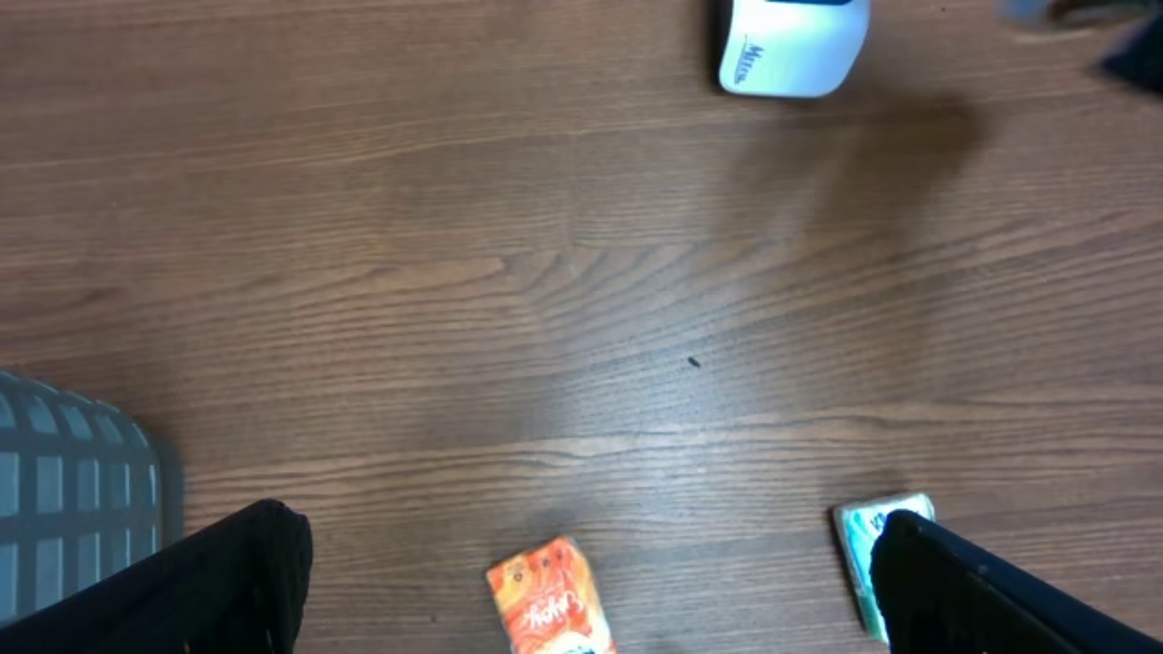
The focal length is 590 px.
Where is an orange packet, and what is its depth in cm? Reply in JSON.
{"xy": [542, 582], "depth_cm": 32.2}
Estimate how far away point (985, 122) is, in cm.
43.2
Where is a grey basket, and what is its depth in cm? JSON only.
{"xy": [86, 493], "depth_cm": 25.5}
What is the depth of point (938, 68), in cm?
44.2
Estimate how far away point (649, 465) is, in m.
0.366
